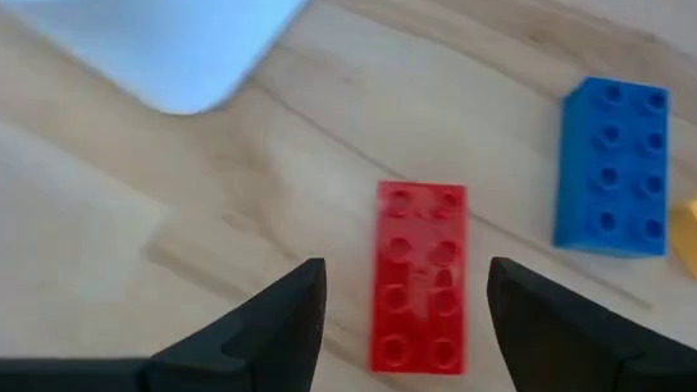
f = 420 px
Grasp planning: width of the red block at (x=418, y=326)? 2.9 cm.
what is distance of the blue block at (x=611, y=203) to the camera 14.5 cm.
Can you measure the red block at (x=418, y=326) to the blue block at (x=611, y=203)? 8.1 cm.
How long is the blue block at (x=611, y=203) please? 6.3 cm.
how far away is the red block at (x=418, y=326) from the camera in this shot 13.5 cm.
